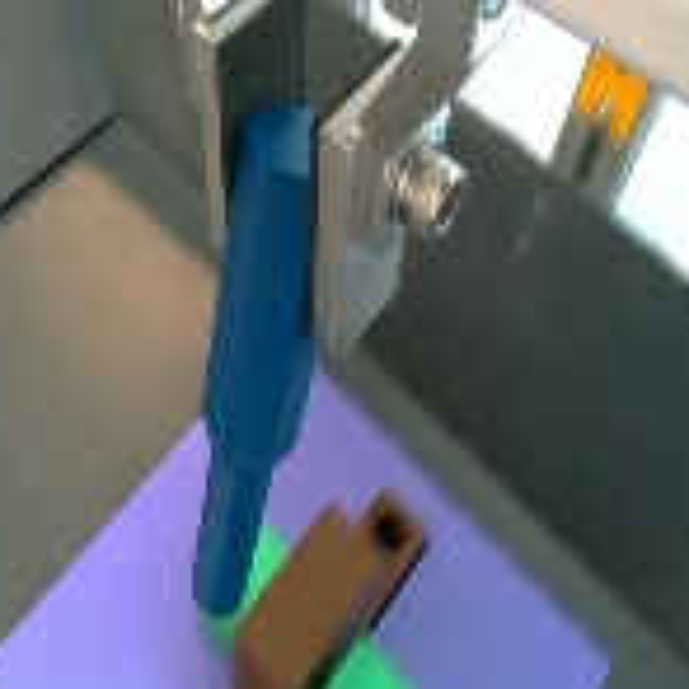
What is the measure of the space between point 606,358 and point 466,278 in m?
0.086

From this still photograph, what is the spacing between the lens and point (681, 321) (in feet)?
1.281

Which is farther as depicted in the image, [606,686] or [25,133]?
[25,133]

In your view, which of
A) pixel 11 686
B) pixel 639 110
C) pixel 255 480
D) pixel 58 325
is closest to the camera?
pixel 255 480

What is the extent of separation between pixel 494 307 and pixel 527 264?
0.097ft

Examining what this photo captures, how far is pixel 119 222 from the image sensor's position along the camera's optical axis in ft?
1.767

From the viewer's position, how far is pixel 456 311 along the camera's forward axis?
0.463 m

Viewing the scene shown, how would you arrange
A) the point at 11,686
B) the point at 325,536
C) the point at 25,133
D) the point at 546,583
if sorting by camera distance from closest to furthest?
the point at 325,536 → the point at 11,686 → the point at 546,583 → the point at 25,133

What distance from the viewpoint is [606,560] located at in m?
0.454

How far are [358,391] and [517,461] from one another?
10.8 centimetres

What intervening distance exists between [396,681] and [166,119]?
0.380 metres

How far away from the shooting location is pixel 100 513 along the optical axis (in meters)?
0.433

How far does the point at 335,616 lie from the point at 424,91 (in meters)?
0.206

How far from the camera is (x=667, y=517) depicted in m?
0.425

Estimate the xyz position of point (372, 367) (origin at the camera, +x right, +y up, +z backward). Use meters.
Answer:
(0.018, -0.013, -0.510)

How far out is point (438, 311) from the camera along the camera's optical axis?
1.544 feet

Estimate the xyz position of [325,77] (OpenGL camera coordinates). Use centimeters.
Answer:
(-1.3, 12.4, -46.4)

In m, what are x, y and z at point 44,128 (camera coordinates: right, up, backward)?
(-0.229, 0.124, -0.545)

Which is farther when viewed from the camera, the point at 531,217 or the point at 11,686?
the point at 531,217

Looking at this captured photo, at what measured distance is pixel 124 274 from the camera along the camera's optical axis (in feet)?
1.697

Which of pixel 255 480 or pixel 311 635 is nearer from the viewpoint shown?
pixel 255 480

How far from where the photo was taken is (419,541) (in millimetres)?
388

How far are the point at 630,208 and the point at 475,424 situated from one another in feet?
0.445
